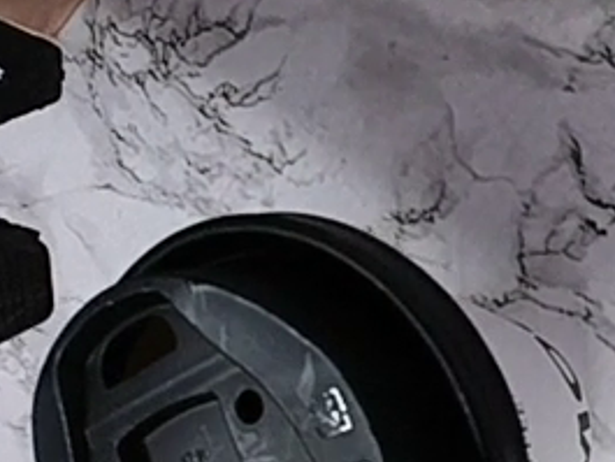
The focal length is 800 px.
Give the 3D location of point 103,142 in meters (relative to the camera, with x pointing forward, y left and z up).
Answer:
(0.316, 0.083, 0.034)

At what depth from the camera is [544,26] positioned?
8.76 inches

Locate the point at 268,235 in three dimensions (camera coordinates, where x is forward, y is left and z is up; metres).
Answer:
(0.125, 0.006, -0.001)

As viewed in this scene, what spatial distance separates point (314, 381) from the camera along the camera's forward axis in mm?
103

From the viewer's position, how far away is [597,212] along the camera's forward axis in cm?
20.8

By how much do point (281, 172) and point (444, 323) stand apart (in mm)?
161

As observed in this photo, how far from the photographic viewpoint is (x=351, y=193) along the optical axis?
0.250 m

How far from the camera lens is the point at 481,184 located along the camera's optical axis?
0.745 ft

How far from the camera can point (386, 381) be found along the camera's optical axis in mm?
103

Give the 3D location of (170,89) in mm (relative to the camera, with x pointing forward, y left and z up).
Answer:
(300, 53, 53)

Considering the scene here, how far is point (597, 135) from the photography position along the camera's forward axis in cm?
21.0

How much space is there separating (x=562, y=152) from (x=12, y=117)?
0.149 m

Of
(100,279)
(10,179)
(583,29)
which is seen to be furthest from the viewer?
(10,179)

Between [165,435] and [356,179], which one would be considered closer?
[165,435]

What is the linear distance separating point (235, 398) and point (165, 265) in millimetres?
33

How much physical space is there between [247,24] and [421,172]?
0.093 m

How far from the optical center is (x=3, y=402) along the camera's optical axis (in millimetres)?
333

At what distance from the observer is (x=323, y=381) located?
102 millimetres

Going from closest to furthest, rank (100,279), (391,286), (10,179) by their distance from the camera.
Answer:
(391,286), (100,279), (10,179)

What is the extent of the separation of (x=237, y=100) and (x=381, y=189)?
0.068 metres

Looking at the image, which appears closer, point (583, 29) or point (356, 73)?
point (583, 29)
